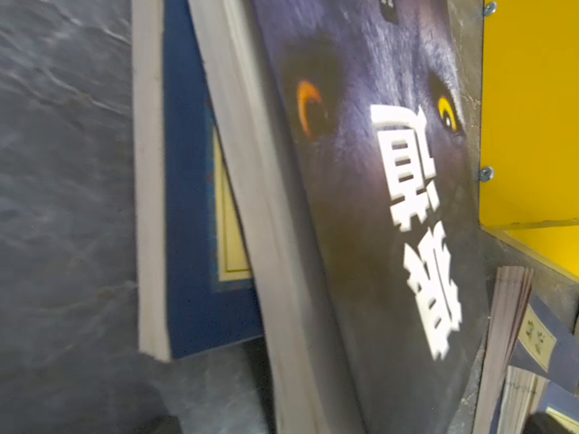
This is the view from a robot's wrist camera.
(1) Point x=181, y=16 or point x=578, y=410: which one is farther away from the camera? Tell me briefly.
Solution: Point x=578, y=410 is further.
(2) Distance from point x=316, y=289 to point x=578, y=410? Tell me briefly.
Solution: Around 27.4cm, point to point.
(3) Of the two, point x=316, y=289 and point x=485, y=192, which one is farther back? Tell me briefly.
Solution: I think point x=485, y=192.
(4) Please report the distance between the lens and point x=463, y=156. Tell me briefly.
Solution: It's 18.2cm away.
